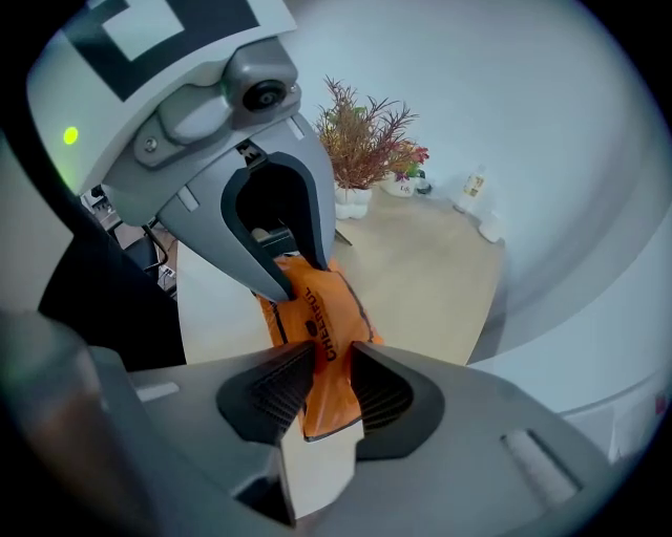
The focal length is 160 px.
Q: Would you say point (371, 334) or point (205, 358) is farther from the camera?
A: Point (205, 358)
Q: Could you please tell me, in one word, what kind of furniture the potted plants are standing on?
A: Table
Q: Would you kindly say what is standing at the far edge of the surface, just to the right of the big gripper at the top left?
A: A reddish-leaved potted plant
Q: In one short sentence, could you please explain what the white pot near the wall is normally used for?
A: It is used for holding a plant.
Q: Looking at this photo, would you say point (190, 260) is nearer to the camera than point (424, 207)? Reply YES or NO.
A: YES
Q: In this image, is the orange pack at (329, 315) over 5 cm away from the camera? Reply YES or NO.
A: YES
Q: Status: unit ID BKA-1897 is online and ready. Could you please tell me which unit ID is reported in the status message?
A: BKA-1897
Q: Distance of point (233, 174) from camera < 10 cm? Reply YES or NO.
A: YES
